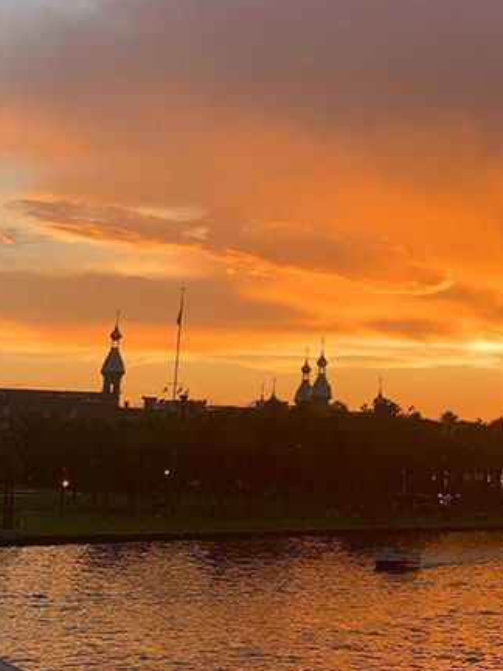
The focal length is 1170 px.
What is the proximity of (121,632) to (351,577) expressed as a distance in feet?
93.1

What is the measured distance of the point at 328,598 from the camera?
66.0 meters

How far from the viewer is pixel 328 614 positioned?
6000cm

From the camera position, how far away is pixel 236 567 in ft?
254

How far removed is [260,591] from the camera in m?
66.9

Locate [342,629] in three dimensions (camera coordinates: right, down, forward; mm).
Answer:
(4272, 13212, 55320)

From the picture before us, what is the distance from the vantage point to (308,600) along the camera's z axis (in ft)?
213

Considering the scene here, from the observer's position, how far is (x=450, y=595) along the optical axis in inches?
2791

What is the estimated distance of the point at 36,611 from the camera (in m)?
55.4

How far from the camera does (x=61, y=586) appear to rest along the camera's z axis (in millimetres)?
63913

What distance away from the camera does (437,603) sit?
66.8 m

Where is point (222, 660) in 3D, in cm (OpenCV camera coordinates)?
(-94, 1212, 4658)

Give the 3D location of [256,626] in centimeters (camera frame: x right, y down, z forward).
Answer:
(40, 1276, 5443)
